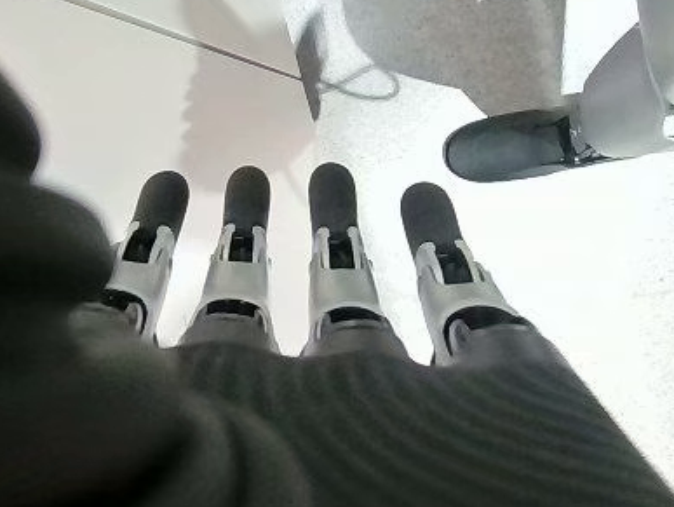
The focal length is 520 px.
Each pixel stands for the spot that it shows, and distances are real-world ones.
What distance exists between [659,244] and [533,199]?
4.47 inches

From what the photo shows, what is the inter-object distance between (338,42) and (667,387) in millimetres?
471

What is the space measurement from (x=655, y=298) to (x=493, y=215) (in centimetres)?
16.2

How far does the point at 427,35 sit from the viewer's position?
0.525 metres

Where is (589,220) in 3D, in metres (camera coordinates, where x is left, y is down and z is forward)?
(-0.239, -0.035, 0.547)

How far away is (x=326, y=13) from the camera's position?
0.533m

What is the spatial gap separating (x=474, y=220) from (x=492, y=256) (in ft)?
0.137

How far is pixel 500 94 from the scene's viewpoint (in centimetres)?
53.0

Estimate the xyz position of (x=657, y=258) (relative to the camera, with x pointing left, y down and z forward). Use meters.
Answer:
(-0.295, 0.002, 0.545)

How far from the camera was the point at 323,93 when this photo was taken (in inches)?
21.95

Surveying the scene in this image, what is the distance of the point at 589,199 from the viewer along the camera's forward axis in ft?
1.776

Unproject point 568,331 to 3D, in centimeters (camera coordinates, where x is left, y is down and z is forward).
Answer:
(-22.8, 7.6, 57.8)

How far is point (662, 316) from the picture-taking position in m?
0.558

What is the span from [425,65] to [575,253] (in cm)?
23.7

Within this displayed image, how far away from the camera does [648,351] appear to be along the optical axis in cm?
56.9

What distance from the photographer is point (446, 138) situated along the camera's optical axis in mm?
551

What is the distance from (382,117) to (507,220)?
16.4cm

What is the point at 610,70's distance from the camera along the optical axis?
0.349 metres
